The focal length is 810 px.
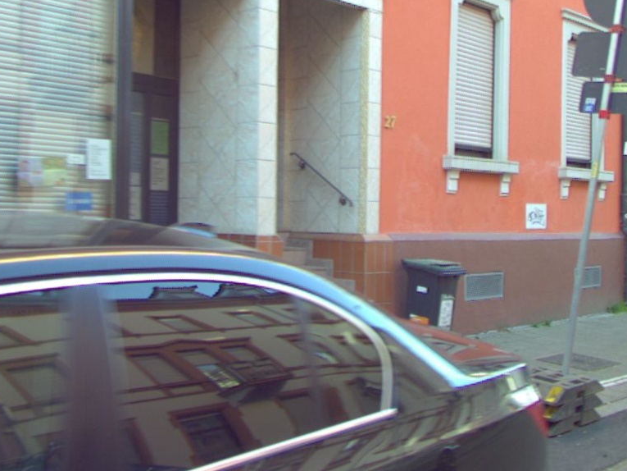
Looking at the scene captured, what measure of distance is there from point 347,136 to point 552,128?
403 centimetres

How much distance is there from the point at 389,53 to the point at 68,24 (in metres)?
3.83

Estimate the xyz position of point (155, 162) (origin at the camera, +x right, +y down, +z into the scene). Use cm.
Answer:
(-152, -66, 760)

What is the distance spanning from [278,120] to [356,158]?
1.36 m

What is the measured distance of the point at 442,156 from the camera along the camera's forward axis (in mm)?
9495

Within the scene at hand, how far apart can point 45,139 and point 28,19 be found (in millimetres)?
847

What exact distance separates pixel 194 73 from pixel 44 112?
7.02 feet

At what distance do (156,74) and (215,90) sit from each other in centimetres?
58

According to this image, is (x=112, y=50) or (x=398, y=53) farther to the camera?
(x=398, y=53)

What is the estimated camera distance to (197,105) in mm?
7678

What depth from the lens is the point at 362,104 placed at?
847 cm

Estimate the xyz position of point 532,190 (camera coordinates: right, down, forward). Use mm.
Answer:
(2785, -570, 11075)

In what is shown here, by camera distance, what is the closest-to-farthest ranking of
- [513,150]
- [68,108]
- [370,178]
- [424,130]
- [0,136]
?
1. [0,136]
2. [68,108]
3. [370,178]
4. [424,130]
5. [513,150]

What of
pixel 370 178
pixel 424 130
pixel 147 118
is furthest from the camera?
pixel 424 130

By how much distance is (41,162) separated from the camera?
18.7ft

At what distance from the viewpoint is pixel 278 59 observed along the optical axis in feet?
24.3

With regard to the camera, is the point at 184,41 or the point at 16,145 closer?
the point at 16,145

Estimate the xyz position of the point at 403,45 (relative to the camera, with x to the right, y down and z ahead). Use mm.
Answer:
(928, -1956, 8885)

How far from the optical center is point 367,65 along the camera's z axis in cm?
845

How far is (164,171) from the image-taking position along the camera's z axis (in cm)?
772

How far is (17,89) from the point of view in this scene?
18.5 feet

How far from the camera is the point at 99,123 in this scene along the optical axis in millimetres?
6189

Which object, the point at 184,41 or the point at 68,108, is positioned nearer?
the point at 68,108
